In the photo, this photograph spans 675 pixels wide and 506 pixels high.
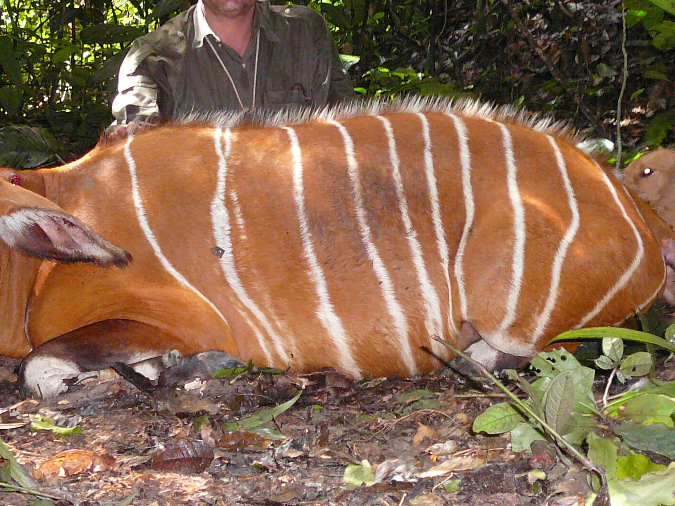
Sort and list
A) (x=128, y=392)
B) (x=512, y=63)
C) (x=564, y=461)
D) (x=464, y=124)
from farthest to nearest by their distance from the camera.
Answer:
(x=512, y=63), (x=464, y=124), (x=128, y=392), (x=564, y=461)

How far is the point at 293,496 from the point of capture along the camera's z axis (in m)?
2.32

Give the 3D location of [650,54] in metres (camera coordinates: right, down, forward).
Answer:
(2.37, -1.51, 6.99)

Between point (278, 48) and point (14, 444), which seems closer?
point (14, 444)

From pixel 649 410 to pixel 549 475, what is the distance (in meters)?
0.31

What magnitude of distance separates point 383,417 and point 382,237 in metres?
0.75

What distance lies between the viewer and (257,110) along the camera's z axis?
499 centimetres

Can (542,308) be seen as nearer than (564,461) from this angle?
No

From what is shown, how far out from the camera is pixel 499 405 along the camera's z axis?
8.70 feet

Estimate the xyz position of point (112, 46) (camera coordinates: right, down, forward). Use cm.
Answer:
(-206, -189, 795)

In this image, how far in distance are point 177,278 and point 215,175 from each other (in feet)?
1.49

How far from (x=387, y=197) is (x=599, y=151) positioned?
3.27 ft

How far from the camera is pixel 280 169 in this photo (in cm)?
352

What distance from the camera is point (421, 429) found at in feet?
9.19

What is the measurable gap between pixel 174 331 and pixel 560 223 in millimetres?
1502

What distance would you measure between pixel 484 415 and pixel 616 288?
1112 millimetres

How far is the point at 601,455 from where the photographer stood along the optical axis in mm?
2220

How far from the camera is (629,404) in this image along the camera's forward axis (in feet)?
7.94

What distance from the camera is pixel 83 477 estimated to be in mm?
2397

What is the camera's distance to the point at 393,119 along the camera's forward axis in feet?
12.1

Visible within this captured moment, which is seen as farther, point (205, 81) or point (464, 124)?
point (205, 81)

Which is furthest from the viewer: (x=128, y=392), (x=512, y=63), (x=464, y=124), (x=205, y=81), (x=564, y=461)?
(x=512, y=63)

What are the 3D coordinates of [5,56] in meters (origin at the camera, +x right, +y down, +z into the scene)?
(-2.13, -1.26, 5.50)
